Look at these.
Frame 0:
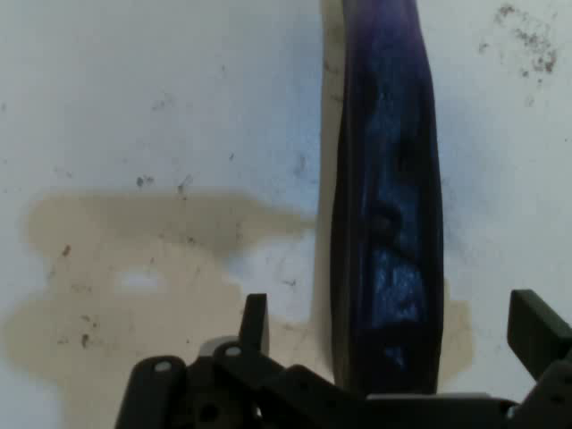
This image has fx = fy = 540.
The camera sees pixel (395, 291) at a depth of 18.6 cm.
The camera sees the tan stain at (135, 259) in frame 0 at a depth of 22.1 cm.
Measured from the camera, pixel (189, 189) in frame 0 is 22.2 cm away.
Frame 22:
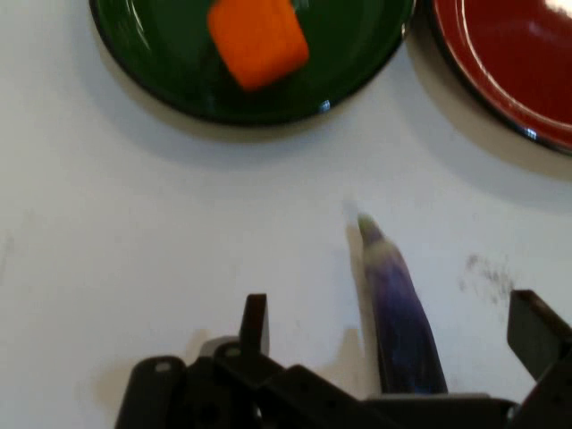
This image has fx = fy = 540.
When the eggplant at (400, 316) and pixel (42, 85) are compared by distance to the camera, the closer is the eggplant at (400, 316).
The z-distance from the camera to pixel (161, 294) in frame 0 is 22.3 cm.
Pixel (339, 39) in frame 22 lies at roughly 38.8 cm from the camera.
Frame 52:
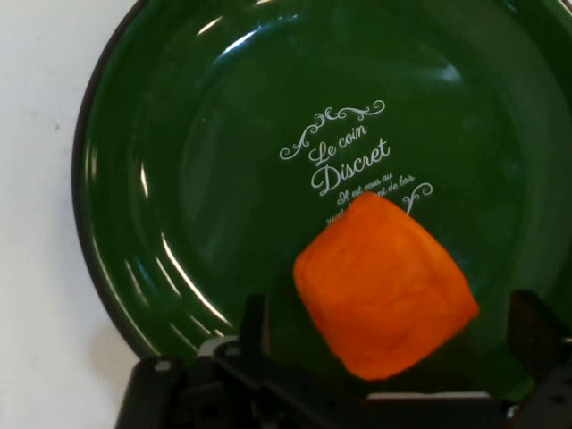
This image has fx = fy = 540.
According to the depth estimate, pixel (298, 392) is 11.1 cm from the camera.
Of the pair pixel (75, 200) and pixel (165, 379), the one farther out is pixel (75, 200).
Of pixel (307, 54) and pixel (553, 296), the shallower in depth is pixel (553, 296).
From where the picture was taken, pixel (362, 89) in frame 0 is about 20.0 cm away.
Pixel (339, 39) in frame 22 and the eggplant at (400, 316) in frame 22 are 20.0 cm apart.
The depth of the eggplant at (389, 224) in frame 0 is 18.8 cm.
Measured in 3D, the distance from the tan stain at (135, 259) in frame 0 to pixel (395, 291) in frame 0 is 10.5 cm.
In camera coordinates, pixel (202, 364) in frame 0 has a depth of 12.9 cm.
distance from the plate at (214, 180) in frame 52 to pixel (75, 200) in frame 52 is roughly 6.1 cm
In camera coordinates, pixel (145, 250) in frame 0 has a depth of 22.1 cm.
